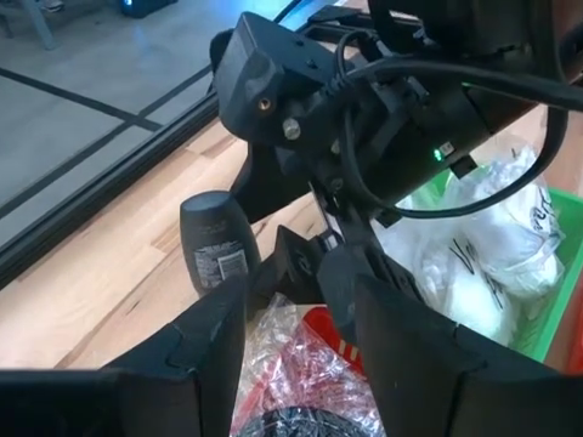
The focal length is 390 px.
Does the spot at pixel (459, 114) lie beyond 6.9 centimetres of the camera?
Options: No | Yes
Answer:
Yes
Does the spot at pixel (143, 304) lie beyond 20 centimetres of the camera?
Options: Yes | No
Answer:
Yes
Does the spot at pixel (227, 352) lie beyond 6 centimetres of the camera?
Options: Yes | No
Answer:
Yes
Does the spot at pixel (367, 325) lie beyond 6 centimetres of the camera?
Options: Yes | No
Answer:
Yes
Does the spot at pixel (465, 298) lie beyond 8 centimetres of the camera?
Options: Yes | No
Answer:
Yes
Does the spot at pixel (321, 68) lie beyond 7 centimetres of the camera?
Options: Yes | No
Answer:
Yes
